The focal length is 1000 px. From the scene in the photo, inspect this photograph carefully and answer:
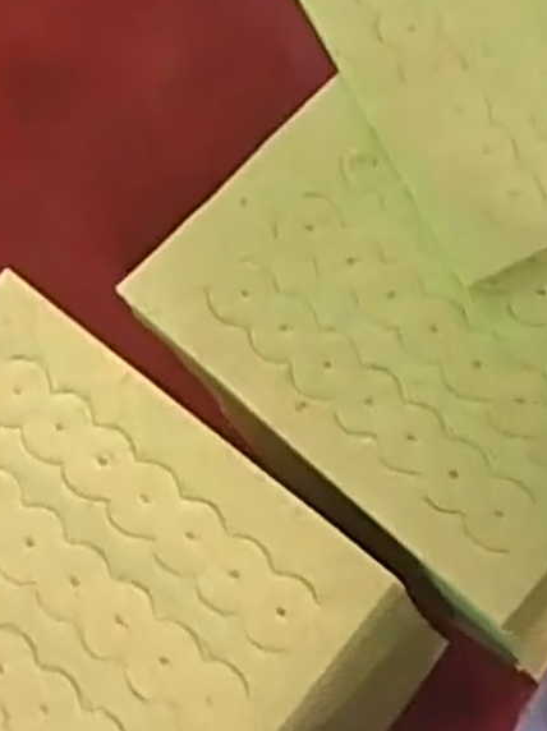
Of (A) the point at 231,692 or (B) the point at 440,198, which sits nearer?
(A) the point at 231,692

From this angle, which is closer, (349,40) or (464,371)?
(464,371)

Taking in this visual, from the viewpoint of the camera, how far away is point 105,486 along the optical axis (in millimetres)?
310

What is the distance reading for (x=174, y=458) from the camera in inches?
12.17

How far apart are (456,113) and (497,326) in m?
0.077

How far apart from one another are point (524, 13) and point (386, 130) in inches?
2.59

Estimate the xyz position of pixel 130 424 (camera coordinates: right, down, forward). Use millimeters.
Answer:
(-42, 18, 314)

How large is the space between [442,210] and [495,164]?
0.024m

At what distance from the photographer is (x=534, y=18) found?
340mm

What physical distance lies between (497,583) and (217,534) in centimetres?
8.4

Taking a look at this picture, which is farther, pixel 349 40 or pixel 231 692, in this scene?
pixel 349 40

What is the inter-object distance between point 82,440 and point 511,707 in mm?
271

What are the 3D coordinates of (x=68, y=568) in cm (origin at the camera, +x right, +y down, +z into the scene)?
(-5.9, 6.0, 30.5)

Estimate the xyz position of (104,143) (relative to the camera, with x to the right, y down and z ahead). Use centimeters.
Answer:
(-9.5, -12.8, 60.5)

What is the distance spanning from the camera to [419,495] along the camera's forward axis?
29.8 centimetres

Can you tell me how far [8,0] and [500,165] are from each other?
383 millimetres

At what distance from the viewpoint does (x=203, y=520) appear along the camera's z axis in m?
0.303

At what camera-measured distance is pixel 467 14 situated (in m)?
0.344

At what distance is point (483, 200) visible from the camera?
32.1cm

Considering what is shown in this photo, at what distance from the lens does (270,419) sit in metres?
0.315

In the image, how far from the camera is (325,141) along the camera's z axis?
338 millimetres
